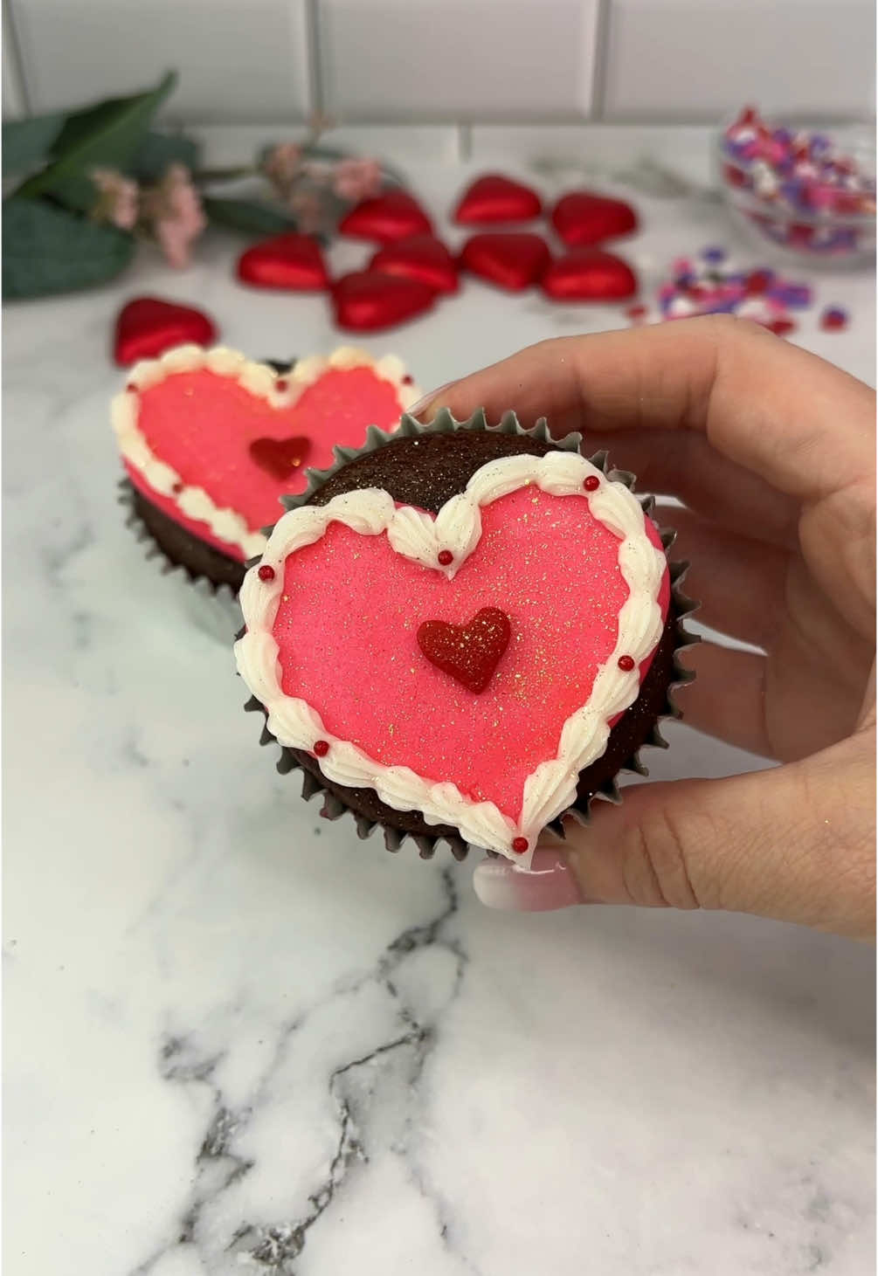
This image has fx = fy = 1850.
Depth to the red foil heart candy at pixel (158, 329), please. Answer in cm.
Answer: 44.8 centimeters
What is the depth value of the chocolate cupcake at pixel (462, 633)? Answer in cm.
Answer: 29.1 centimeters
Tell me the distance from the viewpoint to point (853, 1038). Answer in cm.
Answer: 33.1 centimeters
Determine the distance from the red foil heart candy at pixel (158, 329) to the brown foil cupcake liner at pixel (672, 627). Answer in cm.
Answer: 19.1 centimeters
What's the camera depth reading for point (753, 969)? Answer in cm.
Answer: 33.8 centimeters
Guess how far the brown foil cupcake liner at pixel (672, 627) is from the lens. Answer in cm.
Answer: 30.8 centimeters
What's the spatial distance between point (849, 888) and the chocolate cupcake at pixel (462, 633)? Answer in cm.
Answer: 7.2 centimeters
